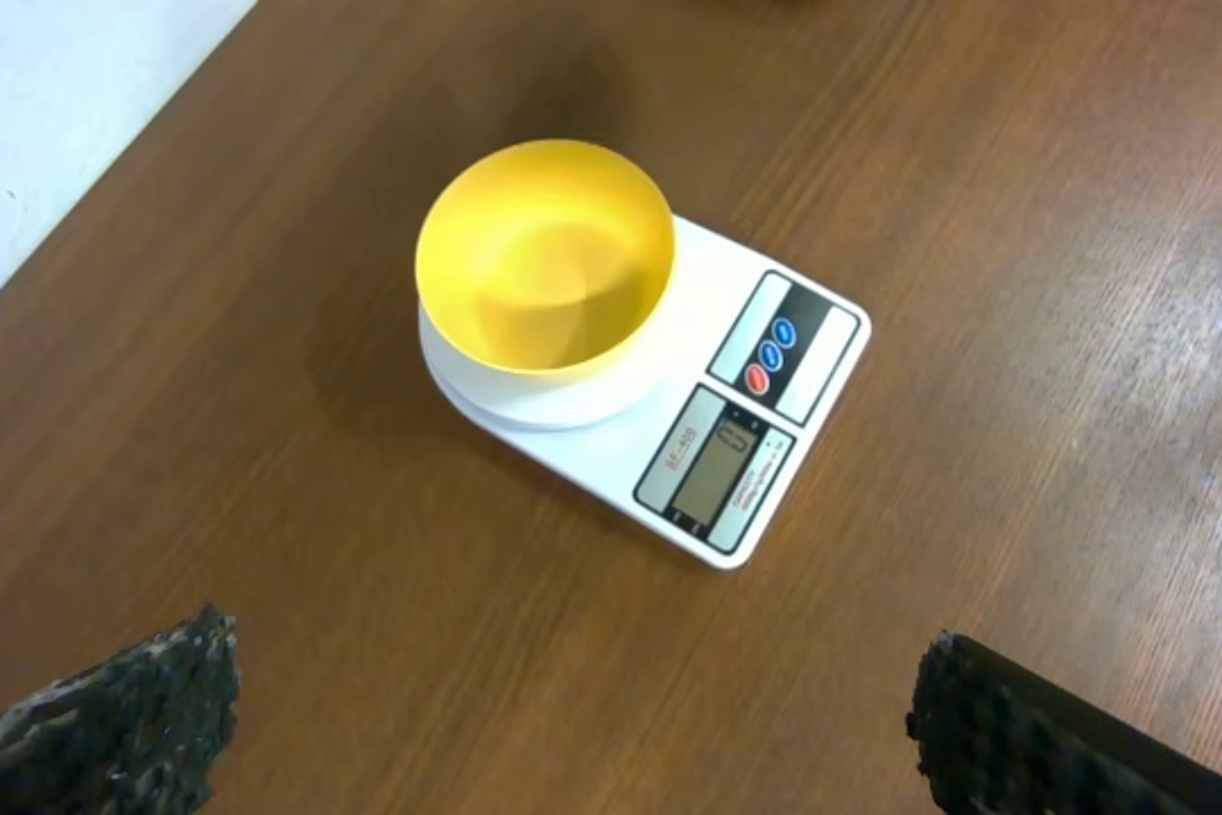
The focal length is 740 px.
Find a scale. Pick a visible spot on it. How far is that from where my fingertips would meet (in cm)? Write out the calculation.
Where the fingertips would meet: at (579, 668), depth ≈ 9.5 cm
Scale: at (680, 433), depth ≈ 36.2 cm
Forward = object depth - fingertip depth = 36.2 - 9.5 = 26.7 cm
Right of the fingertips ≈ 4.6 cm
Down from the fingertips ≈ -2.2 cm
Total distance = sqrt(forward^2 + right^2 + down^2) = sqrt(26.7^2 + 4.6^2 + (-2.2)^2) = 27.2 cm
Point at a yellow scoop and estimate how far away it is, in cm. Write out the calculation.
Location: (544, 252)
Opposite edges: (539, 375), (550, 142)
Size in pixels = sqrt((550 - 539)^2 + (375 - 142)^2) = 233 px
Real size ≈ 11.1 cm
Distance = focal length * real size / size in pixels = 740 * 11.1 / 233 = 35.3 cm
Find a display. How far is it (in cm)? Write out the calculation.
Location: (700, 499)
Opposite edges: (690, 515), (741, 427)
Size in pixels = sqrt((741 - 690)^2 + (515 - 427)^2) = 102 px
Real size ≈ 5.0 cm
Distance = focal length * real size / size in pixels = 740 * 5.0 / 102 = 36.3 cm
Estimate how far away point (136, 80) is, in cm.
48.1
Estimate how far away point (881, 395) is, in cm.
37.9
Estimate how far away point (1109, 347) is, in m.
0.37
